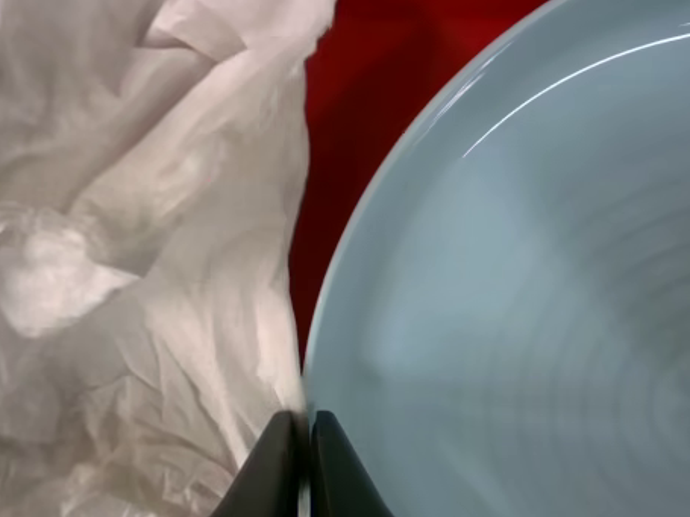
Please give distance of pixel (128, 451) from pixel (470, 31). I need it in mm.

129 mm.

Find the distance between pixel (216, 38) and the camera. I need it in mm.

113 mm.

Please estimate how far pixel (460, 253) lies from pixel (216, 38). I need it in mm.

75 mm.

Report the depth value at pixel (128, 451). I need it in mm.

119 mm.

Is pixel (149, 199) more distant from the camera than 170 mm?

Nope.

